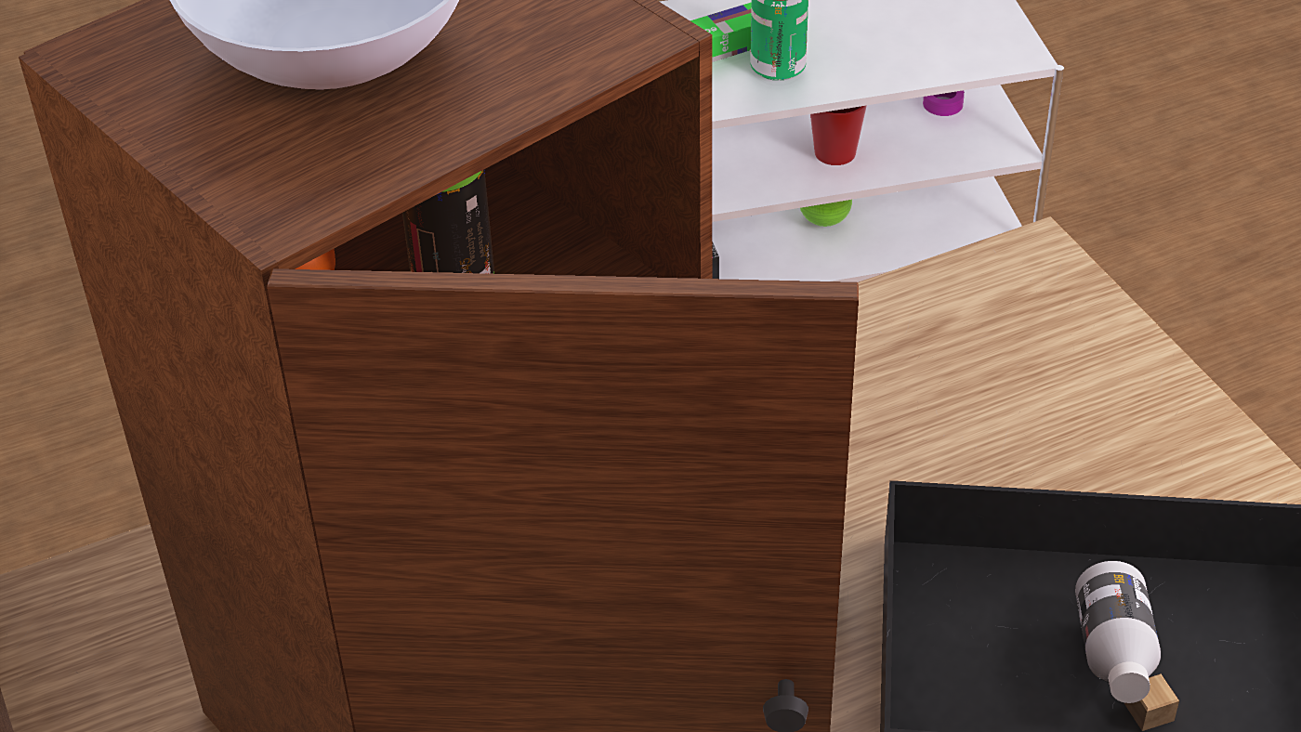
Q: closer one? the spot at pixel <423, 436> / the block located at <1155, 705>
A: the spot at pixel <423, 436>
Q: The bottle located at <1118, 628> and the spot at pixel <1297, 449>: which is further from the camera?
A: the spot at pixel <1297, 449>
Q: how far apart the bottle located at <1118, 628> and the block located at <1155, 705>
A: 0.07 metres
Q: Report the depth value at the spot at pixel <171, 627>.
A: 1.71 metres
Q: What is the direct line distance between the spot at pixel <910, 654> and the spot at pixel <55, 715>?
A: 0.70 metres
Q: How far is the spot at pixel <55, 715> from where the picture was taken?
A: 1.65 metres
Q: In terms of depth, which comes first from the camera: the spot at pixel <413, 552> or the spot at pixel <910, 654>?
A: the spot at pixel <413, 552>
Q: So how far away from us is the spot at pixel <649, 222> in this picture?
A: 1.35 metres
